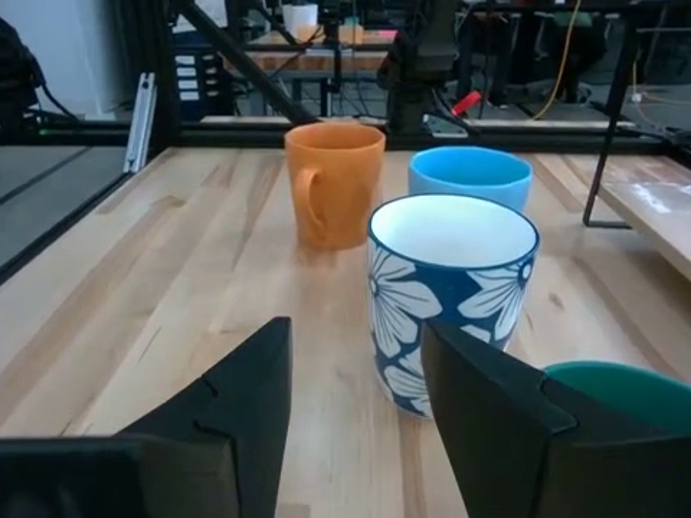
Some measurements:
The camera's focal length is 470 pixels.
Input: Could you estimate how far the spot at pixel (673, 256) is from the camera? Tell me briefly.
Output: Estimated at 0.352 metres.
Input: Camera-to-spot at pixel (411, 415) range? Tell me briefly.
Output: Depth: 0.268 metres.
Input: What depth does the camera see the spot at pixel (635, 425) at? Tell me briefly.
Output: It's about 0.063 metres away.
